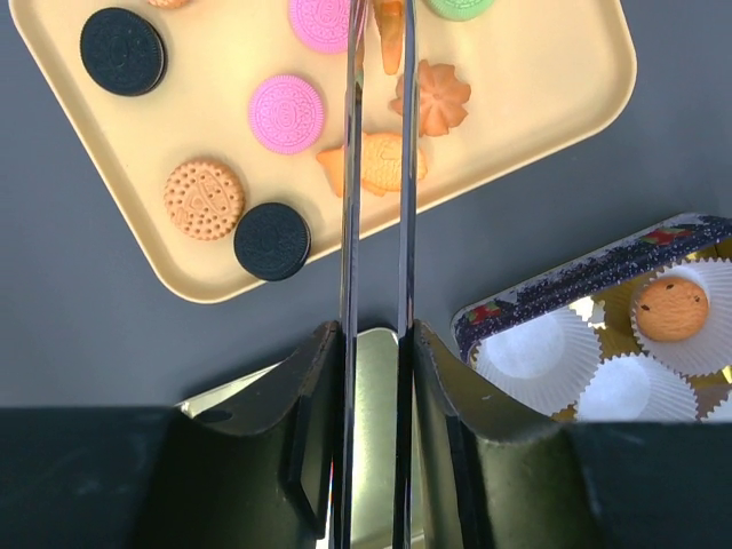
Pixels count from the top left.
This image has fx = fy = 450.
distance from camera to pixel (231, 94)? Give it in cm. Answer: about 26.4 cm
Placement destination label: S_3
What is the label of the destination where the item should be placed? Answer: The destination label is S_3.
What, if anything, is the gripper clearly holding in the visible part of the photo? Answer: No object is clearly seen being held, although the ends of the gripper's fingers are out of view.
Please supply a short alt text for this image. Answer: Gripper above assorted cookie-like items
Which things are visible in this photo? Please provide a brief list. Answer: Tray, cookie-like items, box with paper cups, metallic container, gripper
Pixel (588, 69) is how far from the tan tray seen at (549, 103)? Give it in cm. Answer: about 2.8 cm
